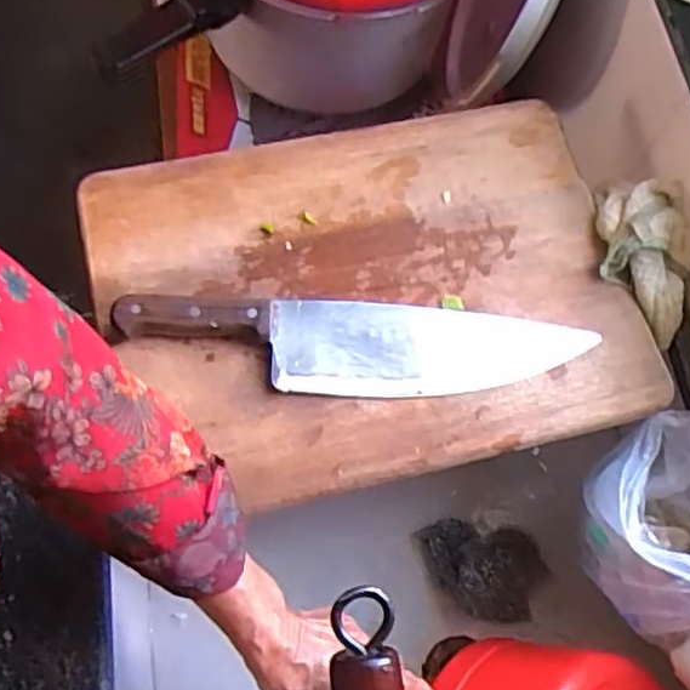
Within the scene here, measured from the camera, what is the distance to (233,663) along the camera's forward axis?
65.2cm

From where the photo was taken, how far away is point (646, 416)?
0.542m

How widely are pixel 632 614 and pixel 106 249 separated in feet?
1.575

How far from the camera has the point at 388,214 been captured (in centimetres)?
58.3

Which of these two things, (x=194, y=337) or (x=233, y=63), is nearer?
(x=194, y=337)

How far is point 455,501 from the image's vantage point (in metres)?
0.695

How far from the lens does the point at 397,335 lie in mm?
533

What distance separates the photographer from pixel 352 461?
1.633 feet

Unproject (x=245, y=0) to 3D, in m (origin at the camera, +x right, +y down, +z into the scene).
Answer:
(-0.094, -0.327, 0.701)

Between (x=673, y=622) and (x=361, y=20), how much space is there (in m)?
0.559

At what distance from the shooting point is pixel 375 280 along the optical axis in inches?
22.10

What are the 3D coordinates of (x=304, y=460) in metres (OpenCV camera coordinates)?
(-0.027, 0.078, 0.500)

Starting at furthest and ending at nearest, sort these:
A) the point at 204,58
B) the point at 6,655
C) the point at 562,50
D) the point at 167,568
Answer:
1. the point at 204,58
2. the point at 562,50
3. the point at 6,655
4. the point at 167,568

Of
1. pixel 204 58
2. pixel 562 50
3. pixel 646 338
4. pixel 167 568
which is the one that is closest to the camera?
pixel 167 568

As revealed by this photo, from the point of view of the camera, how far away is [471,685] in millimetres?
543

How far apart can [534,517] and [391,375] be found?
26.7cm

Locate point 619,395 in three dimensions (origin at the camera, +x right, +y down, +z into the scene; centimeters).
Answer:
(20.0, 3.7, 53.1)

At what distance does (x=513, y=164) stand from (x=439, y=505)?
318 millimetres

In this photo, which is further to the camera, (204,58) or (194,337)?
(204,58)

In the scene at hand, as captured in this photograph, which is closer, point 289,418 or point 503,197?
point 289,418

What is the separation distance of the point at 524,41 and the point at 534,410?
36.5 cm

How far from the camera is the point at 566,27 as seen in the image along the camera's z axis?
0.724 meters

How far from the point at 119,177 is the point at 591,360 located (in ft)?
1.275
